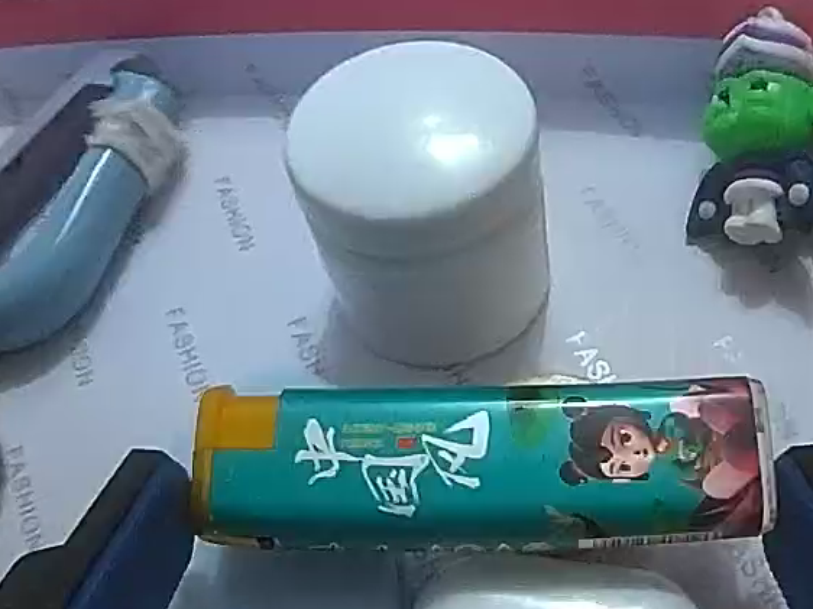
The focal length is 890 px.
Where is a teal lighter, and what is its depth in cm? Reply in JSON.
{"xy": [637, 462], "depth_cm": 11.2}
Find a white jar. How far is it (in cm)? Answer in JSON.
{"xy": [411, 148], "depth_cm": 13.6}
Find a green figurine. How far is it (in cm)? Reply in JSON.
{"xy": [765, 187], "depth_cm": 15.8}
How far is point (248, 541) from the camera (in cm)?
11.6
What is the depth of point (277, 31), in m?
0.201
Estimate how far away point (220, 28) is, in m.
0.202
